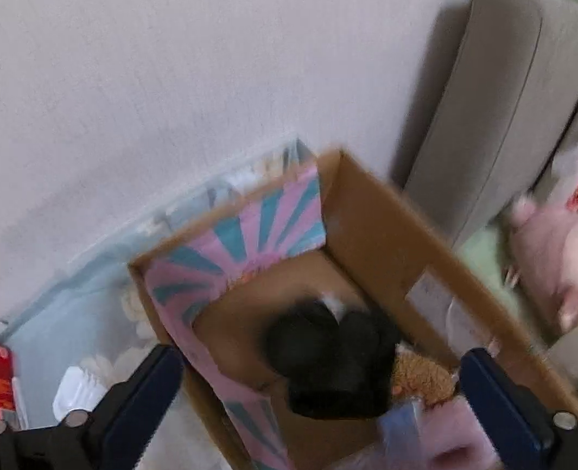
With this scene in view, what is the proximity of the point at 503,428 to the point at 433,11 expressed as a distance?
1.407ft

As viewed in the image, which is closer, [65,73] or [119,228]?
[65,73]

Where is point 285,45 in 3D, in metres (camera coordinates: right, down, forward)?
(-0.007, -0.171, 0.269)

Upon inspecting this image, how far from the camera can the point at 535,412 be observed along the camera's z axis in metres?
0.057

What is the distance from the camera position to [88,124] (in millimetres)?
204

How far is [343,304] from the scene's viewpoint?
0.254 m

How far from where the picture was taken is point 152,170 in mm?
281

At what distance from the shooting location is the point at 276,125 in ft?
1.103

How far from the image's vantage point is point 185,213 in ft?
1.042

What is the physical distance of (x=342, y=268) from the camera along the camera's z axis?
10.91 inches

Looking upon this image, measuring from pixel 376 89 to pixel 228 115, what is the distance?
19.1 cm

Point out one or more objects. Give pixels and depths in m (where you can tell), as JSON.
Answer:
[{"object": "open cardboard box", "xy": [375, 225]}, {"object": "pink plush", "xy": [576, 258], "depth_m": 0.402}, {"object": "grey sofa", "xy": [501, 101], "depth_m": 0.319}, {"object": "white case", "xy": [77, 394], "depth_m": 0.221}]

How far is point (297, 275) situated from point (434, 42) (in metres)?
0.351

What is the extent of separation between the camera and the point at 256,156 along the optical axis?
346 mm

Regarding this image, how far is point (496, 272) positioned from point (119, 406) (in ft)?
1.978

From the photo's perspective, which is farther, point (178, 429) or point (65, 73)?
point (178, 429)

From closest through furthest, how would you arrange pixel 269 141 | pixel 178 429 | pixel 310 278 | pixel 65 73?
pixel 65 73 < pixel 178 429 < pixel 310 278 < pixel 269 141

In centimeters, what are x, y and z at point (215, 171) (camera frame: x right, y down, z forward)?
(-7.5, -6.5, 33.2)
